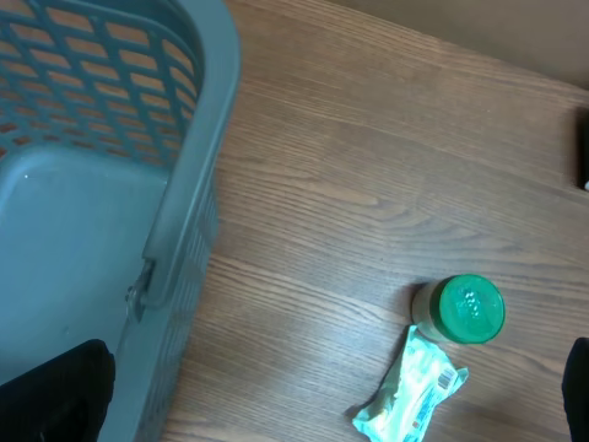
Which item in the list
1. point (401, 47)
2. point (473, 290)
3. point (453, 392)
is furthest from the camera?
point (401, 47)

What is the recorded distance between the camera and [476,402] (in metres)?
0.422

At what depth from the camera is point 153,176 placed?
17.25 inches

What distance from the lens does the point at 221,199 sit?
47.0 cm

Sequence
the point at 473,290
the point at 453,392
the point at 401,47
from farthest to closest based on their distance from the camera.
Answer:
the point at 401,47 → the point at 453,392 → the point at 473,290

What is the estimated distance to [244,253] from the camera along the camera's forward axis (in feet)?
1.492

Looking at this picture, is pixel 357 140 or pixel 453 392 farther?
pixel 357 140

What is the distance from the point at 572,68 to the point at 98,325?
65.4 centimetres

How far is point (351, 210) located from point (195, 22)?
0.307 meters

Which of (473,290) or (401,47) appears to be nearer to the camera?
(473,290)

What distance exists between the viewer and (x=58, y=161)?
1.451ft

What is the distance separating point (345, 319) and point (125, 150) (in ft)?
0.950

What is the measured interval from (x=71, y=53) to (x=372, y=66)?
0.361 metres

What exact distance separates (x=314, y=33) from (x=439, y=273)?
0.350m

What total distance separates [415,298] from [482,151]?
0.704ft

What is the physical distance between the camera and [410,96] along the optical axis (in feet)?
1.678

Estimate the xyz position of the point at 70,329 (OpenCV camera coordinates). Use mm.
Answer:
(-217, 106, 403)

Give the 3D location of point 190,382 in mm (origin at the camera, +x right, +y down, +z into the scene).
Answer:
(-107, 167, 420)

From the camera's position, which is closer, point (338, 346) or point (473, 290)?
point (473, 290)

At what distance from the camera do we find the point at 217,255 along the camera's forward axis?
1.488ft

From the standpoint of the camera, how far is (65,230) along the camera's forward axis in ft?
1.404

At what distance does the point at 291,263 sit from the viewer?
0.454 metres

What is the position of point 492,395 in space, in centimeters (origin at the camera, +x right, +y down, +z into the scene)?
(22.0, 19.4, 42.4)
